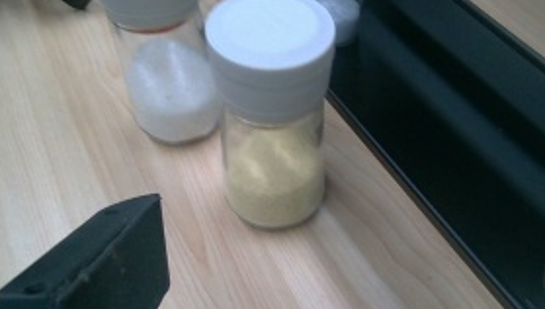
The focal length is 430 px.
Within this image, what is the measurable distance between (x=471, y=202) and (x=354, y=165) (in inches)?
3.34

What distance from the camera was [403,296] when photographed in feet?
0.799

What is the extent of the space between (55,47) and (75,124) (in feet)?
0.314

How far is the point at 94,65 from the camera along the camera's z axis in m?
0.374

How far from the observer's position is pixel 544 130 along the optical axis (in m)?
0.315

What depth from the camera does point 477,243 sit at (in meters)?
0.255

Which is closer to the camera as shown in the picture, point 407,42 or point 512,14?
point 407,42

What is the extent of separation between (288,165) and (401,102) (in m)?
0.151

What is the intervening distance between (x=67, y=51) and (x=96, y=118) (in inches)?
3.46

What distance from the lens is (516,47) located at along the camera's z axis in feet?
1.225

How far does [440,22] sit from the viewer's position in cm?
39.9

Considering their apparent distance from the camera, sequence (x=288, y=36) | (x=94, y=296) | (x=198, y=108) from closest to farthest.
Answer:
(x=94, y=296) → (x=288, y=36) → (x=198, y=108)

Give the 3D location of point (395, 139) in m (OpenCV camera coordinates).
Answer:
(0.092, -0.011, 0.309)

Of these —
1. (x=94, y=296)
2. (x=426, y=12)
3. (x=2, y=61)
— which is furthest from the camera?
(x=426, y=12)

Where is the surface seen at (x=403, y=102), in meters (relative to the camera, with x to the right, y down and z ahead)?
(0.104, -0.041, 0.333)

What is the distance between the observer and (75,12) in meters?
0.420

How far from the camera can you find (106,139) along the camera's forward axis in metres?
0.323

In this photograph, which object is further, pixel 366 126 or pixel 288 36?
pixel 366 126

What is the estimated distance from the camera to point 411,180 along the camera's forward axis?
0.932 feet

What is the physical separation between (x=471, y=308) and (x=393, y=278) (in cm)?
4.9

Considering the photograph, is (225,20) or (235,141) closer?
(225,20)

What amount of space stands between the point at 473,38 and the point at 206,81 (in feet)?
0.839

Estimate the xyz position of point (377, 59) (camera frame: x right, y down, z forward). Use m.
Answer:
(0.091, -0.081, 0.364)
